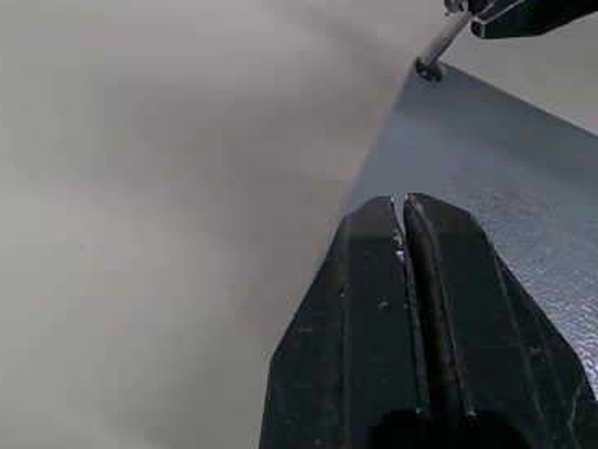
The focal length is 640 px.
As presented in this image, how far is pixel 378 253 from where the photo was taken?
7.5cm

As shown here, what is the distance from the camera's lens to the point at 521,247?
0.432 ft

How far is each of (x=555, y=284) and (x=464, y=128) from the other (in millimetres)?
40

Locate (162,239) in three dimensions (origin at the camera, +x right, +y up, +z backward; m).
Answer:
(-0.037, -0.004, -0.176)

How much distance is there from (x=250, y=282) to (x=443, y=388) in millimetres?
117

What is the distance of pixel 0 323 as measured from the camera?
15.6 cm

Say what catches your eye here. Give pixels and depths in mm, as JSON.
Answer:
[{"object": "lid", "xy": [551, 248], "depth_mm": 133}, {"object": "screw", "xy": [441, 44], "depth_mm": 144}]

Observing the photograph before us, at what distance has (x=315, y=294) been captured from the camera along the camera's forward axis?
0.07 m

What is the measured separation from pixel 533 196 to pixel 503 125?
1.9 cm

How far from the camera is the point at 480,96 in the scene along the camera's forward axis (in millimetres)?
148

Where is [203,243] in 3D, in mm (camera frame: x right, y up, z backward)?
(-26, -5, -178)

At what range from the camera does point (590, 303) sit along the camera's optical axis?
128 millimetres

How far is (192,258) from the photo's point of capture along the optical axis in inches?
6.90

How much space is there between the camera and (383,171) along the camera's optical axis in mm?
135
